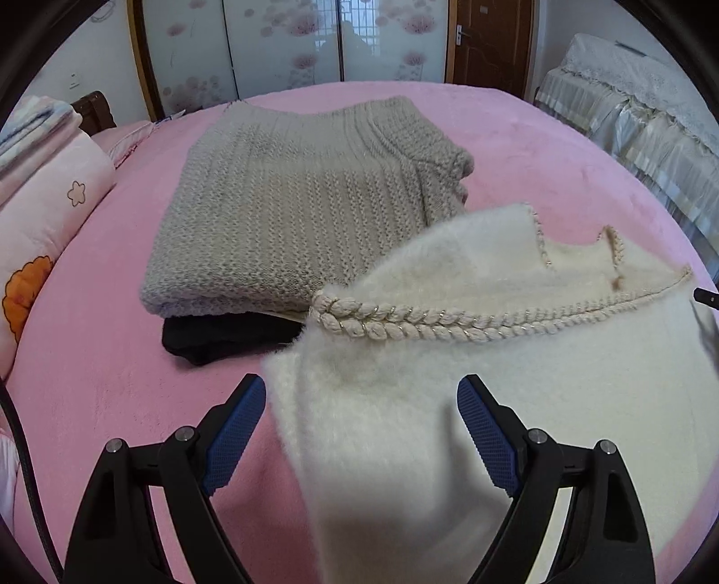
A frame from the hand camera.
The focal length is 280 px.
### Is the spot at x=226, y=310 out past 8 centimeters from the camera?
yes

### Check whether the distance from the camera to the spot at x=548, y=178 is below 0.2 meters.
no

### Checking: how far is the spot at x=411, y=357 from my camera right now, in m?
about 0.138 meters

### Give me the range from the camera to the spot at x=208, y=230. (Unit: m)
about 0.150 meters

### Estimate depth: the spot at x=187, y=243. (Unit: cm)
about 14.5 centimeters

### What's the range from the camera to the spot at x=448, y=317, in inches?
about 5.5 inches

